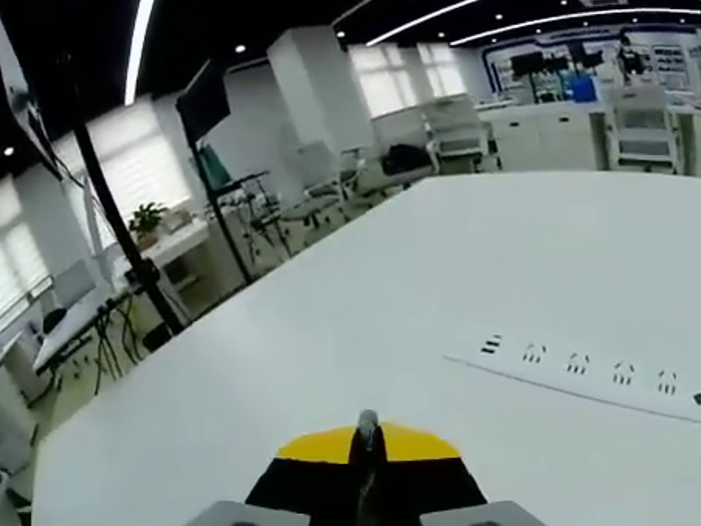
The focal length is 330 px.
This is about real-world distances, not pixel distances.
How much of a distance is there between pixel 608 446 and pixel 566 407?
0.049 metres

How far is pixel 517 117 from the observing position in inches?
80.95

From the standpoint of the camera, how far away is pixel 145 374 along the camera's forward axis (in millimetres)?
449

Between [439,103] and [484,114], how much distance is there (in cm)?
39.1

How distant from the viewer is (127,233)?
64.6 centimetres

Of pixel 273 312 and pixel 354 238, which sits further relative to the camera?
pixel 354 238

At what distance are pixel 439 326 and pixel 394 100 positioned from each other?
227.90 inches

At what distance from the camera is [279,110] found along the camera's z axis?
181.74 inches

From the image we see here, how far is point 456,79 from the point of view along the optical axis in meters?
5.542

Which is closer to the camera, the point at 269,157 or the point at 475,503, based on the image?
the point at 475,503

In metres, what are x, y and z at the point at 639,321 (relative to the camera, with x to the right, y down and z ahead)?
(0.269, 0.051, 0.213)

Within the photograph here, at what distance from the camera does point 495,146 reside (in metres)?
2.329

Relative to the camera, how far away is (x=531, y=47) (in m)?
4.664

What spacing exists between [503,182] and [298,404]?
2.141 feet

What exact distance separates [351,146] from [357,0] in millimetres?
2160

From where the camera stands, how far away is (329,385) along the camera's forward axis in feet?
1.006

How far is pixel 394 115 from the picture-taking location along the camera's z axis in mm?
2610

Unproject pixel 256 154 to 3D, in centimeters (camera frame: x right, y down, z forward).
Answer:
(-137.2, -159.8, 448.7)

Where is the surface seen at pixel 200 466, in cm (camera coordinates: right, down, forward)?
(-14.7, 19.4, 24.8)

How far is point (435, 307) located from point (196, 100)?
5.879 feet

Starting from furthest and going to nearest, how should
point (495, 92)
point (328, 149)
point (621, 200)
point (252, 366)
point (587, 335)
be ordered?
1. point (495, 92)
2. point (328, 149)
3. point (621, 200)
4. point (252, 366)
5. point (587, 335)

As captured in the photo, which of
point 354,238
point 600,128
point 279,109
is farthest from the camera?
point 279,109

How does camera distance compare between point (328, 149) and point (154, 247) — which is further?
point (328, 149)
